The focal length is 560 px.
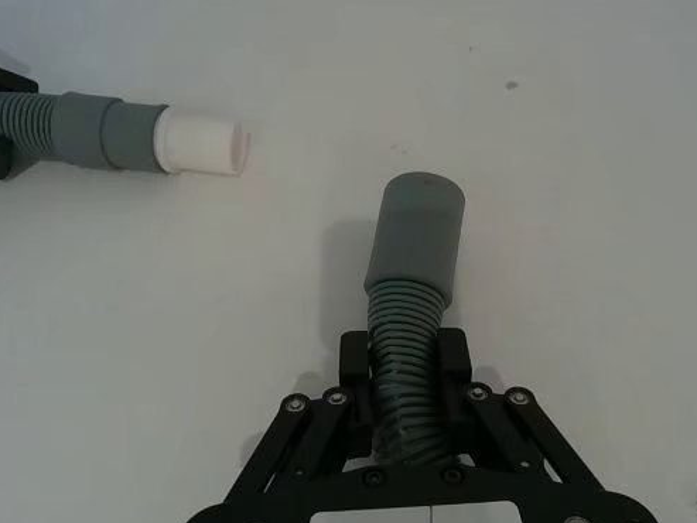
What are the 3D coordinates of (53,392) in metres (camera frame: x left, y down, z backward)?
(0.098, 0.044, -0.188)

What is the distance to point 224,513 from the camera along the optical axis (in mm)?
110

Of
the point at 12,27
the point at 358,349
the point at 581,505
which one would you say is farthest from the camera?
the point at 12,27

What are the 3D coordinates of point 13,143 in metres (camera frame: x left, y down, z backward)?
(0.129, -0.045, -0.224)

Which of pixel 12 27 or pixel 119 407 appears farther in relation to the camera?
pixel 12 27

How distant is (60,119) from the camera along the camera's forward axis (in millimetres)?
215

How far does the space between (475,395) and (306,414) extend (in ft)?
0.15

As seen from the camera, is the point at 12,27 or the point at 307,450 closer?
the point at 307,450

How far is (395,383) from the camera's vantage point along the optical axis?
0.515 feet

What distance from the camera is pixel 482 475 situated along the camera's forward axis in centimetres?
11.4

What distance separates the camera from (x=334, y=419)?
0.14 meters

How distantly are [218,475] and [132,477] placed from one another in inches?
1.07

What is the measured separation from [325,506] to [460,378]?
0.197 feet

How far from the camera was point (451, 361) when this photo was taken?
156 mm

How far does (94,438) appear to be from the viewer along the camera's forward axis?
0.586 feet

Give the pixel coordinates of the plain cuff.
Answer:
(417,235)

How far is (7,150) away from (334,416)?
0.554ft

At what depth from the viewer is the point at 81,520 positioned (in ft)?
0.55
